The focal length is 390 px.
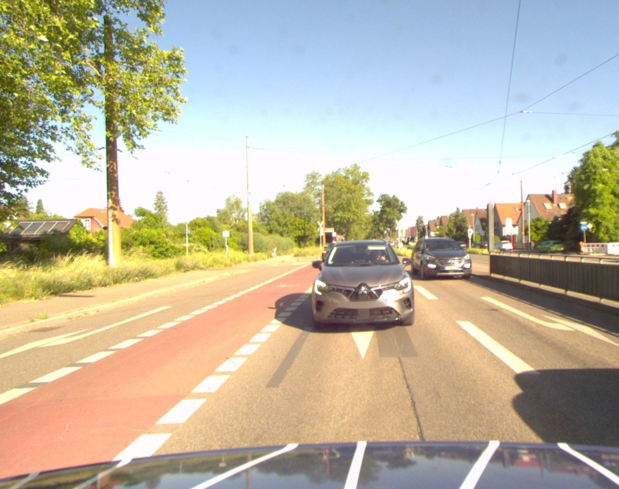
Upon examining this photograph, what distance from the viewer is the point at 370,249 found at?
26.5 ft

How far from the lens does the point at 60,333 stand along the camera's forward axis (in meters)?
8.73

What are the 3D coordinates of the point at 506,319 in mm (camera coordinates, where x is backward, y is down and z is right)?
(-7457, 1529, 4054)

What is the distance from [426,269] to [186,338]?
10.1 meters

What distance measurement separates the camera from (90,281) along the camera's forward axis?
13721 millimetres

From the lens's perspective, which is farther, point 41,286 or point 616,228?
point 616,228

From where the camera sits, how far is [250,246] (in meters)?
34.1

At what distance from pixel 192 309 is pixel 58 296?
4412mm

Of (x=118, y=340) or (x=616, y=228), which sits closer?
(x=118, y=340)

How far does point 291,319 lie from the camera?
875 cm

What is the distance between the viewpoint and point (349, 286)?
6389mm

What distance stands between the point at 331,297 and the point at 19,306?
935 centimetres

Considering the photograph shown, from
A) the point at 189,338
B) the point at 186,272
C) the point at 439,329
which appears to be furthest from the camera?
the point at 186,272

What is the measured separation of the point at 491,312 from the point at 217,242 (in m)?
30.5

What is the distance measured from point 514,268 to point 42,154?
1483 cm

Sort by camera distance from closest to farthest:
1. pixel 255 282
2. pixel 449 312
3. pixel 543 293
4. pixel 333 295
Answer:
pixel 333 295, pixel 449 312, pixel 543 293, pixel 255 282

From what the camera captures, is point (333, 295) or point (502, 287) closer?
point (333, 295)

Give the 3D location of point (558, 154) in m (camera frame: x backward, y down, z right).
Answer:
(-31.42, -7.81, 21.82)

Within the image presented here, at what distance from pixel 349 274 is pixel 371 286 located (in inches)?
31.3

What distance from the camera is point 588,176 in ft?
121

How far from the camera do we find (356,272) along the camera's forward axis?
6.96 meters

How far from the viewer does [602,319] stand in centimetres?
687

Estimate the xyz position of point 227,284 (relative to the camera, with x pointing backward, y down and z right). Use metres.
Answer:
(-16.83, 1.69, -3.21)
